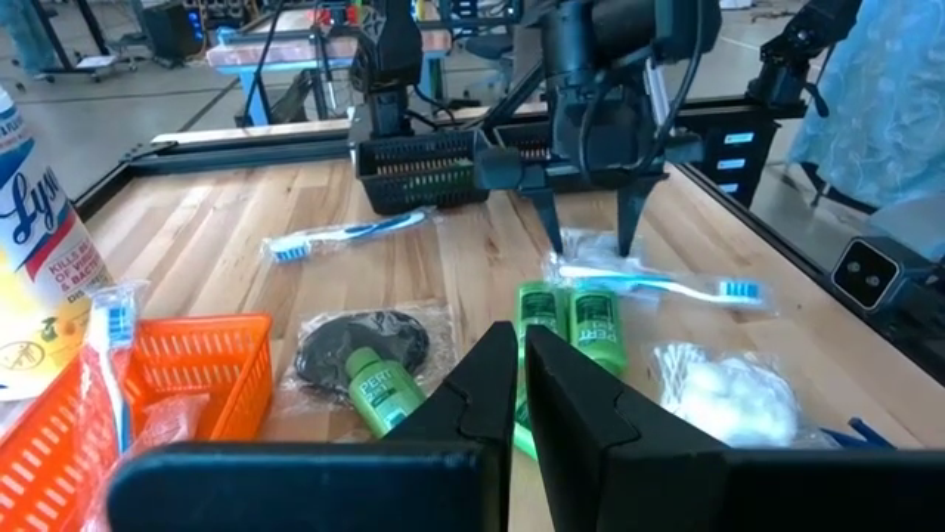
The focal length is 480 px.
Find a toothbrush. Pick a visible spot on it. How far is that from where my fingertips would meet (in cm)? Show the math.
Where the fingertips would meet: pixel (519, 353), depth ≈ 11.0 cm
Toothbrush: pixel (290, 249), depth ≈ 46.9 cm
Ahead = object depth − fingertip depth = 46.9 − 11.0 = 35.9 cm
Right of the fingertips ≈ -19.2 cm
Down from the fingertips ≈ -3.9 cm
Straight-line distance = √(ahead² + right² + down²) = √(35.9² + (-19.2)² + (-3.9)²) = 40.9 cm
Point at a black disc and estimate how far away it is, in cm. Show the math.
Location: (389, 331)
Edges: (297, 369), (424, 330)
Size in the image = √((424 − 297)² + (369 − 330)²) = 133 px
True size ≈ 9.6 cm
Depth = focal length × true size ÷ size in the image = 480 × 9.6 ÷ 133 = 34.6 cm
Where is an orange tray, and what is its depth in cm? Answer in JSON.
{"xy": [198, 355], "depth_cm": 32.3}
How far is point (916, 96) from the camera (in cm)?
167.1
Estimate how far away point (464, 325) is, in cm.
38.4
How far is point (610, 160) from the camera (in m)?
0.341
